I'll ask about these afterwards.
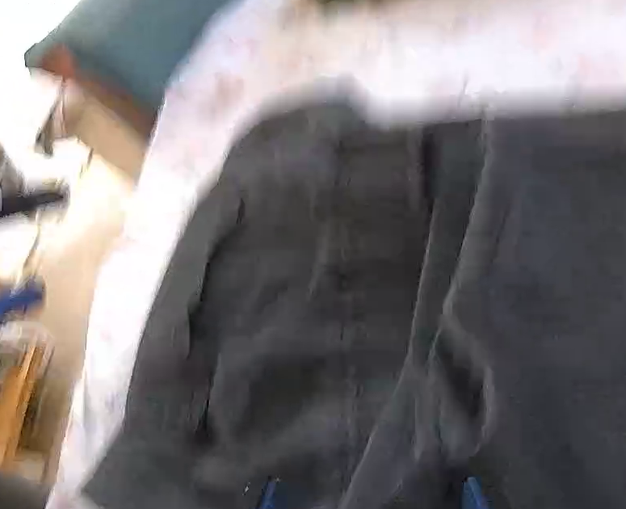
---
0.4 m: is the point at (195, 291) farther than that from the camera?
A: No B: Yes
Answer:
A
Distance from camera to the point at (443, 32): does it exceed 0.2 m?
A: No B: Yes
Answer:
B
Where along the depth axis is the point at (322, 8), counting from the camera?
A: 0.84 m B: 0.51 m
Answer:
B
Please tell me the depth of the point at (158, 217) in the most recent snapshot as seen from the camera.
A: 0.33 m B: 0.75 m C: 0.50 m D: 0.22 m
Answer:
C
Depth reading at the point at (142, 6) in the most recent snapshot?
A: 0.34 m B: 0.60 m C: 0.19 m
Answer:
B
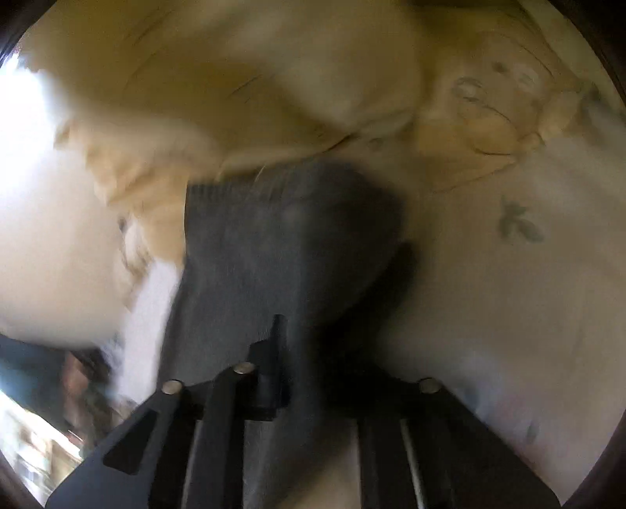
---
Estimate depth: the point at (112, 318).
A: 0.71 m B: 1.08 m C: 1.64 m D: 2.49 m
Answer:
B
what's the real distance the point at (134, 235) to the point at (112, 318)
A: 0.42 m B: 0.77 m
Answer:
B
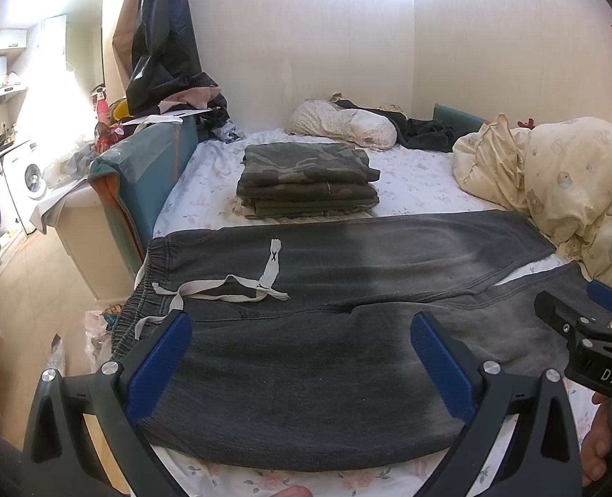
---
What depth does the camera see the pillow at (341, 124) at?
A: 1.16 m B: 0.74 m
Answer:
A
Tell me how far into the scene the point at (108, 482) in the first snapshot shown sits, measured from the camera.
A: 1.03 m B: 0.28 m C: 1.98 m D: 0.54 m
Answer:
B
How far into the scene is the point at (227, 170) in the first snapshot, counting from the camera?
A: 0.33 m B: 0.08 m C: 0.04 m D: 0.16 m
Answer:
A
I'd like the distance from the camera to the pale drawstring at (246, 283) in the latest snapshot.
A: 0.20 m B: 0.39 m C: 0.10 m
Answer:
B
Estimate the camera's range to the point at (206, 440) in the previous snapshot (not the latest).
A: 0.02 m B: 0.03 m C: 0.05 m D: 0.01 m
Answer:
C
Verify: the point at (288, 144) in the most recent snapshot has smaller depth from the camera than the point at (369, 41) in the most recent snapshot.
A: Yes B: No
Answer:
A
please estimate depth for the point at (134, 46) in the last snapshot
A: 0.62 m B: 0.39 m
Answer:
A
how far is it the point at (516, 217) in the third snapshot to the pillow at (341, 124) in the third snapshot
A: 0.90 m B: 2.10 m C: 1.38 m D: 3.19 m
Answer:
A
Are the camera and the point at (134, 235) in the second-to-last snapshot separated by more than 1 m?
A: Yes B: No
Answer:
B
